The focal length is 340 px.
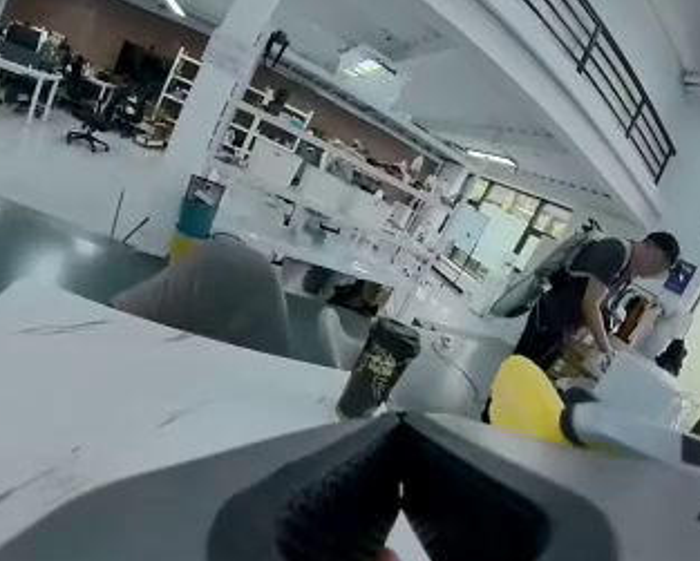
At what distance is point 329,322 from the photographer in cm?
82.5

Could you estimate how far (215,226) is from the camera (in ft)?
7.517

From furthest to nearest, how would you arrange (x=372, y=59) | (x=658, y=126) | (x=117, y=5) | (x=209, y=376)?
(x=117, y=5) > (x=658, y=126) > (x=372, y=59) > (x=209, y=376)

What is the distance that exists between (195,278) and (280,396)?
18.75 inches

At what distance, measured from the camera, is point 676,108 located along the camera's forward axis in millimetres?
3181

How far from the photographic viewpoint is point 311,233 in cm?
273.7

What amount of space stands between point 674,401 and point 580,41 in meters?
3.275

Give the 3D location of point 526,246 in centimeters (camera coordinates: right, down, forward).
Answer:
(291.5, -52.5, 509.4)

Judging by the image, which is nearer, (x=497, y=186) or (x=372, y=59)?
(x=372, y=59)

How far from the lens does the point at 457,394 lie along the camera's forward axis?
8.279ft

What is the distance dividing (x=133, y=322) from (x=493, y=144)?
5.048 meters

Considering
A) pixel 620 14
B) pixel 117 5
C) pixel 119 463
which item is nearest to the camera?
pixel 119 463

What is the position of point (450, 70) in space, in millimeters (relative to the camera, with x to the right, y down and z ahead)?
(1052, -2282, 3133)

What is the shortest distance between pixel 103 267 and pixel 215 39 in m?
1.507

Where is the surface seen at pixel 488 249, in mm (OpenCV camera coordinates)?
(2459, -537, 5655)

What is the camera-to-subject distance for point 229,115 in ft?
6.397

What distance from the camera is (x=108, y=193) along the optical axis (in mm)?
3352

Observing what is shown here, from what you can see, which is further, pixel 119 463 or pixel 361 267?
pixel 361 267

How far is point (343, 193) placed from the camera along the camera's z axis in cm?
246.4

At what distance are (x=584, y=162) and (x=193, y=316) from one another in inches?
147.06

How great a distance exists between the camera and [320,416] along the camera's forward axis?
56.4cm

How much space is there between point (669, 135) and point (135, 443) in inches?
238.59

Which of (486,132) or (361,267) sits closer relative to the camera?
(361,267)
